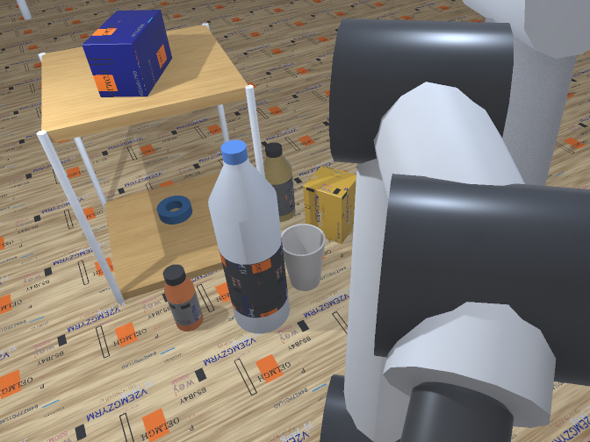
**Question:** need distance the cup at (304, 264) to point (536, 324)
A) 0.86 metres
B) 0.35 metres
C) 0.55 metres
**Answer:** C) 0.55 metres

**Question:** need distance point (61, 241) to the bottle at (182, 298)
A) 0.14 metres
B) 0.22 metres
C) 0.59 metres
D) 0.37 metres
**Answer:** D) 0.37 metres

**Question:** need distance point (456, 300) to point (237, 323)
A) 0.19 metres
B) 0.58 metres
C) 0.33 metres
**Answer:** B) 0.58 metres

**Question:** need distance point (359, 74) to point (100, 135)
A) 8.14 metres
B) 2.08 metres
C) 1.05 metres
D) 4.12 metres
**Answer:** C) 1.05 metres

**Question:** Looking at this photo, what's the depth of point (359, 74)?
A) 0.16 metres
B) 0.08 metres
C) 0.32 metres
D) 0.66 metres
**Answer:** C) 0.32 metres

